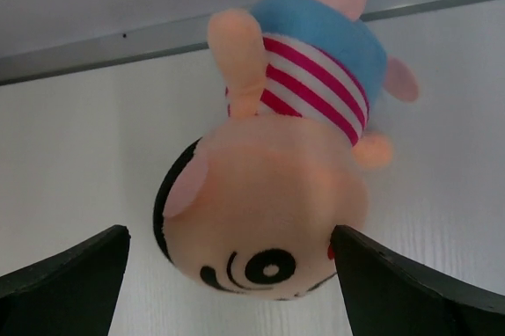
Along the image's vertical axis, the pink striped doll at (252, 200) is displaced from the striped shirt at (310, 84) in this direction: down.
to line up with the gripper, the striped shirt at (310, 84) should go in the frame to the left.
